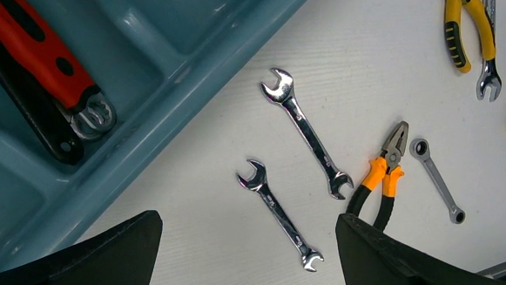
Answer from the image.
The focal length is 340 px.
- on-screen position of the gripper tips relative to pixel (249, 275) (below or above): above
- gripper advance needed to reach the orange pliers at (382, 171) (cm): 16
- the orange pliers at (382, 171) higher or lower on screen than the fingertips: higher
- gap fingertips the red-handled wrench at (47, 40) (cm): 20
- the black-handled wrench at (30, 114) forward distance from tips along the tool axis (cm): 9
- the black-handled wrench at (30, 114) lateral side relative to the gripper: left
